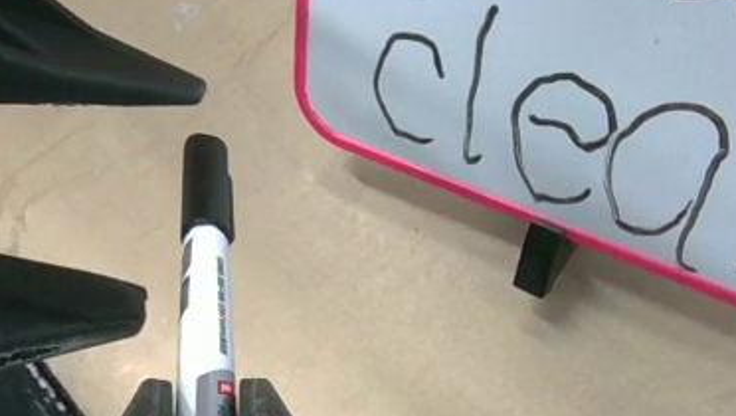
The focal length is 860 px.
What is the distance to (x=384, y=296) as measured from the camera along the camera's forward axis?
384 mm

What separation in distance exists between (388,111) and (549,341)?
113 mm

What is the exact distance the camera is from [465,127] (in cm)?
34.1

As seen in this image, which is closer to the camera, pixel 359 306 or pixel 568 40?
pixel 568 40

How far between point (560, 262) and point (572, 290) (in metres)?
0.030

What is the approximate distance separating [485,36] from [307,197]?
4.96 inches

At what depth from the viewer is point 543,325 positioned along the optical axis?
1.190 ft

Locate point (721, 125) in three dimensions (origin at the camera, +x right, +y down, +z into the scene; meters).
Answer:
(0.108, -0.024, 0.293)

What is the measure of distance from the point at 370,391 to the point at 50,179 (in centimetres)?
21.4

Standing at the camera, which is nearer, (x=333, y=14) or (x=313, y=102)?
(x=333, y=14)

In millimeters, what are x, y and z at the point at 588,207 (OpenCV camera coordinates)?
(78, 1, 332)

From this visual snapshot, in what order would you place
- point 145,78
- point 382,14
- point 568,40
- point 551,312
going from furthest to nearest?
point 551,312
point 382,14
point 568,40
point 145,78

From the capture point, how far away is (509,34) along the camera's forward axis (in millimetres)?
313

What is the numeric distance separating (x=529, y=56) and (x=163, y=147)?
0.667 ft

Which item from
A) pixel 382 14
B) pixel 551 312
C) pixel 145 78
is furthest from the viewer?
pixel 551 312

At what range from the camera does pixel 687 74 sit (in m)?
0.290

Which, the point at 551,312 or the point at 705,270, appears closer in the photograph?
the point at 705,270

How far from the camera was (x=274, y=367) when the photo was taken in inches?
15.23

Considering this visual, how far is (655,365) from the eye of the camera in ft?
1.141

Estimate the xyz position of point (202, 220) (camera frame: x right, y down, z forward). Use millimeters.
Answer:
(-36, 3, 186)

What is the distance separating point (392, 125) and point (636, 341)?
0.127 meters

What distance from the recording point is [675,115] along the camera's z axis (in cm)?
29.9

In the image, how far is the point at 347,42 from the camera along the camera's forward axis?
348 millimetres
